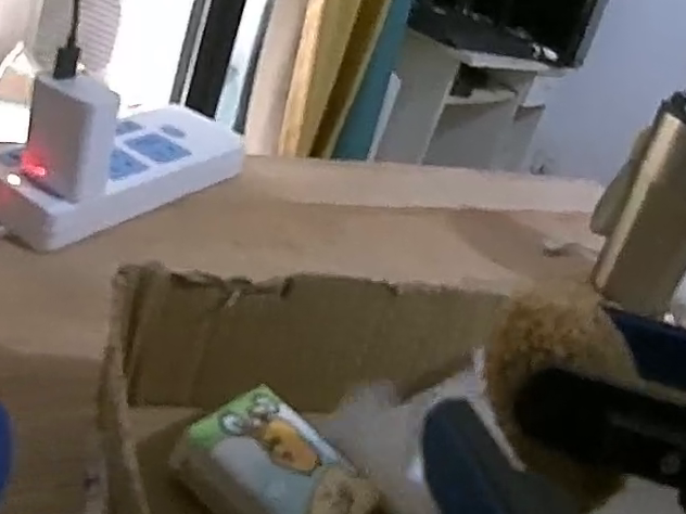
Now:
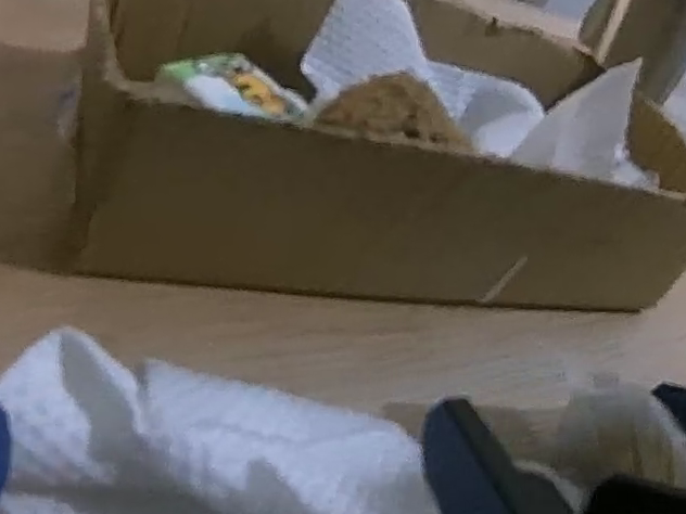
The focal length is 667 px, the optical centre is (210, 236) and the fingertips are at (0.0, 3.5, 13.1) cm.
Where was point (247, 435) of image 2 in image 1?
out of view
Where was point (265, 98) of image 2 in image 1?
[295, 452]
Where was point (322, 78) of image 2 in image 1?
[358, 418]
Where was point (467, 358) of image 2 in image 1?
out of view
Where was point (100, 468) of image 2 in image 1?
out of view
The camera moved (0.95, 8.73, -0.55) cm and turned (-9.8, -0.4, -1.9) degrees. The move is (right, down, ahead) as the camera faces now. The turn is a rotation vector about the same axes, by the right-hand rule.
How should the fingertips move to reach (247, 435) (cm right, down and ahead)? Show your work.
Match in image 1: out of view, so can't triangulate
Estimated depth ≈ 12.9 cm
Right of the camera ≈ 0.7 cm
Down from the camera ≈ 4.0 cm
Offset = (right, down, depth) − fingertips = (0.7, 4.0, 12.9) − (0.0, 3.5, 13.1) = (0.7, 0.5, -0.2) cm
Would the fingertips close on that exact spot? yes
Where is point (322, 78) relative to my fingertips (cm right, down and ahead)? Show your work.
Match in image 1: (358, 418)
Lens distortion: small
With the camera's turn undone = (358, 418) rotated by (9.8, 0.4, 1.9) degrees = (354, 305)
Disparity in y = 305 − 78 = 227 px
Pixels from centre = 305 − 236 = 69 px
Depth = (focal length × move down − pixels from centre × move ahead) ÷ disparity = (667 × 8.73 − 69 × (-0.55)) ÷ 227 = (5822.91 − (-37.95)) ÷ 227 = 5860.86 ÷ 227 = 25.8 cm
Right of the camera ≈ 4.5 cm
Down from the camera ≈ -6.3 cm
Offset = (right, down, depth) − fingertips = (4.5, -6.3, 25.8) − (0.0, 3.5, 13.1) = (4.5, -9.8, 12.7) cm
Would the fingertips close on that exact spot? no
